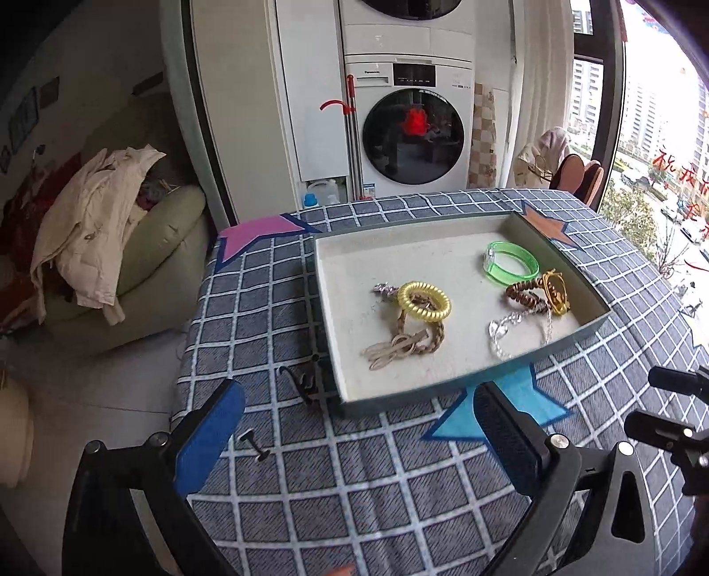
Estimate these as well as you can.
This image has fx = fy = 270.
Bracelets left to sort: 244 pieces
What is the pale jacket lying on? The pale jacket is draped over the green armchair on the left.
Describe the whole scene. A table with a checked grey cloth and coloured star shapes stands in a home, with a shallow tray of bands and bracelets on it. Behind it are a white front-loading washing machine, an armchair with clothes piled on it, and a window looking out on tall buildings. Black gripper parts show along the lower edge of the view.
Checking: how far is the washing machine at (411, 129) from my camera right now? 1044 millimeters.
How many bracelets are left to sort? There are 244 pieces left to sort.
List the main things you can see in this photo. Table, tray, bands and bracelets, washing machine, armchair, jacket, window, gripper jaws
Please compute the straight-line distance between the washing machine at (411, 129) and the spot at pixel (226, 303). 1158 millimeters.
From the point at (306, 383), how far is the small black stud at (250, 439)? 69 millimeters.
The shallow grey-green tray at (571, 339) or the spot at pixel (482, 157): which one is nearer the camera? The shallow grey-green tray at (571, 339).
